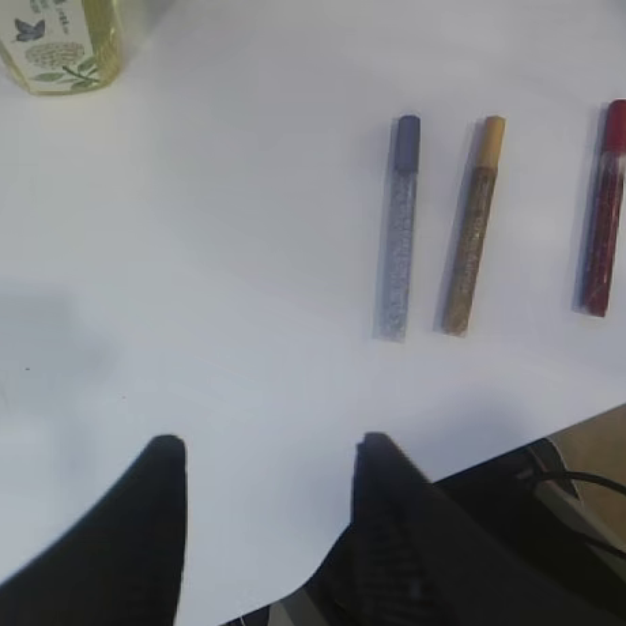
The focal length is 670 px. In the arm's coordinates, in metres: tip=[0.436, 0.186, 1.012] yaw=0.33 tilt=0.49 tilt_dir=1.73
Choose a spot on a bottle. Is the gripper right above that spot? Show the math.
Bottle: at (56, 41)
Going straight down, the gripper lands at: (224, 413)
Gap right in the picture ≈ -0.085 m
Gap up in the picture ≈ 0.178 m
Picture right, in the arm's axes = (cos(yaw), sin(yaw)) = (cos(0.33), sin(0.33)) = (0.946, 0.324)
Picture up, in the arm's axes = (-sin(yaw), cos(yaw)) = (-0.324, 0.946)
Move = gap right × picture right + gap up × picture up = -0.085 × (0.946, 0.324) + 0.178 × (-0.324, 0.946) = (-0.138, 0.141) m
Goal = tip + move = (0.436, 0.186) + (-0.138, 0.141) = (0.298, 0.327) m
Distance to move = √((-0.138)² + 0.141²) = 0.197 m
Lined up (within 0.02 m)? 0.197 ≥ 0.02, so no
